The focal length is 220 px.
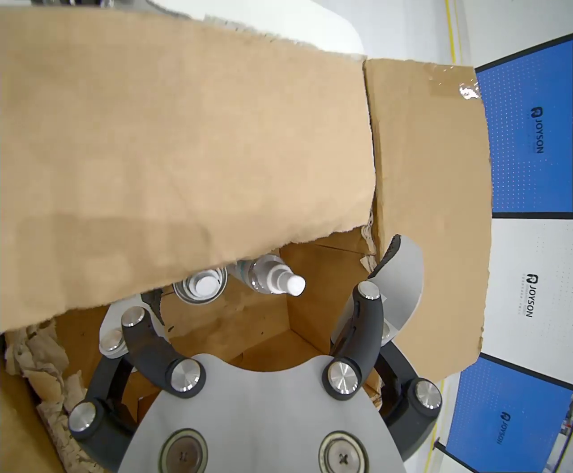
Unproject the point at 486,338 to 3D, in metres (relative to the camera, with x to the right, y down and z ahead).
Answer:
(2.242, 1.147, 2.167)

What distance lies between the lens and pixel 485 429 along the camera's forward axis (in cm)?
206.2

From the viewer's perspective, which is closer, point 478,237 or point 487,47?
point 478,237

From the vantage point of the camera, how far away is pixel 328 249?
0.775ft

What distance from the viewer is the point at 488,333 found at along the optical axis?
7.072ft

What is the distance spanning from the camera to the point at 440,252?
201 mm

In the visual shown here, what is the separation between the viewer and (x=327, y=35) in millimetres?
334

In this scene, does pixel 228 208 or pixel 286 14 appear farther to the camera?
pixel 286 14

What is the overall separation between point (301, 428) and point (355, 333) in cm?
3.3

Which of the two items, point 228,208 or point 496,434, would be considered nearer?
point 228,208

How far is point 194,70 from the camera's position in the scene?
10.1 centimetres

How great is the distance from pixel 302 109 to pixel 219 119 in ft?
0.175

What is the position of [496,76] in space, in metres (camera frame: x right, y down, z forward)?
(2.114, -1.524, 1.849)

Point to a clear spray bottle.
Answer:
(273,279)

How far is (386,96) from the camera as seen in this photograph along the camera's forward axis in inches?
6.54

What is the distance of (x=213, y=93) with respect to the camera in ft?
0.348

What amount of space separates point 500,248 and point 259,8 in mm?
2876

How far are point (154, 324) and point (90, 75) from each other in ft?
0.338

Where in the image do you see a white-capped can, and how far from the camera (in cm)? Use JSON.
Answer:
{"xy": [202, 286], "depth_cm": 15.7}
